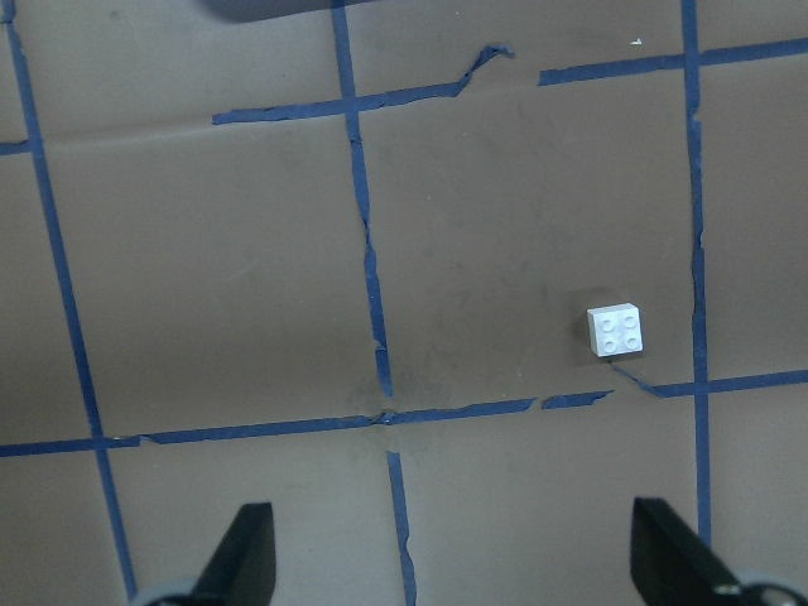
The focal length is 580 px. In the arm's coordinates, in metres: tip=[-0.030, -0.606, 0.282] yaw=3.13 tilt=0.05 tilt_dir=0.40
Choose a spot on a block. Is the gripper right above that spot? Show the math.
Block: pixel (615, 333)
Where the gripper would land: (440, 336)
Offset right in the image ~ 0.125 m
Offset up in the image ~ 0.005 m
Image right, in the arm's axes = (cos(yaw), sin(yaw)) = (cos(3.13), sin(3.13)) = (-1.000, 0.012)
Image up, in the arm's axes = (-sin(yaw), cos(yaw)) = (-0.012, -1.000)
Move = offset right * image right + offset up * image up = 0.125 * (-1.000, 0.012) + 0.005 * (-0.012, -1.000) = (-0.125, -0.004) m
New position = tip + move = (-0.030, -0.606) + (-0.125, -0.004) = (-0.155, -0.610) m
Length of the move = sqrt((-0.125)**2 + (-0.004)**2) = 0.125 m
Lined up (within 0.02 m)? 0.125 >= 0.02, so no
